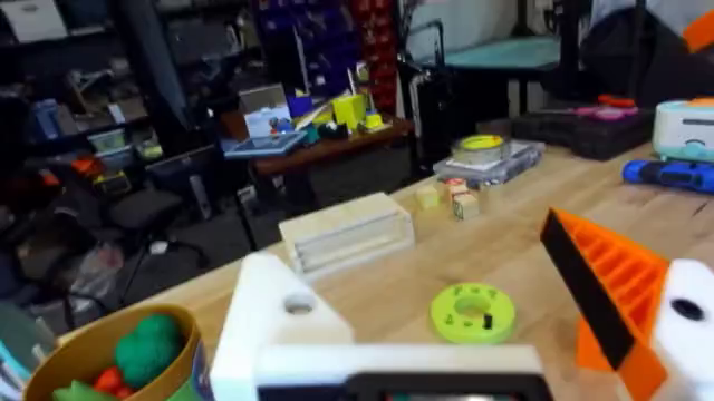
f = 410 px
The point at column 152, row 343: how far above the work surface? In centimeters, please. 9.5 centimeters
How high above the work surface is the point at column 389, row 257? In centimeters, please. 0.0 centimeters
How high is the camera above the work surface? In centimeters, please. 32.2 centimeters
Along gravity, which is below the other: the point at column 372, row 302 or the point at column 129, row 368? the point at column 372, row 302
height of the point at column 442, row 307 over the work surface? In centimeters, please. 1.9 centimeters
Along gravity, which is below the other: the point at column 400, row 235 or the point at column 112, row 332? the point at column 400, row 235
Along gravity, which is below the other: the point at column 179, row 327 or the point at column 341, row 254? the point at column 341, row 254
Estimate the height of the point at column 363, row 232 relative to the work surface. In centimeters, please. 3.7 centimeters
